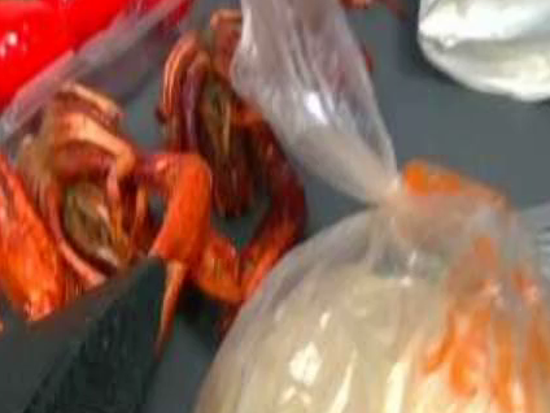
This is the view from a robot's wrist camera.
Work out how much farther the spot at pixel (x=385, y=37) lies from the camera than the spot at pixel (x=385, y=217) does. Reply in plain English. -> Taking the spot at pixel (x=385, y=217) as the reference, the spot at pixel (x=385, y=37) is farther away by 4.9 in.
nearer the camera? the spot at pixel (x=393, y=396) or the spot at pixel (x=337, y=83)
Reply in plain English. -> In the comparison between the spot at pixel (x=393, y=396) and the spot at pixel (x=337, y=83), the closer to the camera is the spot at pixel (x=393, y=396).
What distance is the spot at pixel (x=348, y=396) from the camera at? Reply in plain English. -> The spot at pixel (x=348, y=396) is at a depth of 3.8 in.
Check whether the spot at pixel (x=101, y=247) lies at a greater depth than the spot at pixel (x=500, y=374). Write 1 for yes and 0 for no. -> 1
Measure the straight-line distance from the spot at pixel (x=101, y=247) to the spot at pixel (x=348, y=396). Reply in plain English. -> The estimated distance from the spot at pixel (x=348, y=396) to the spot at pixel (x=101, y=247) is 3.3 in.
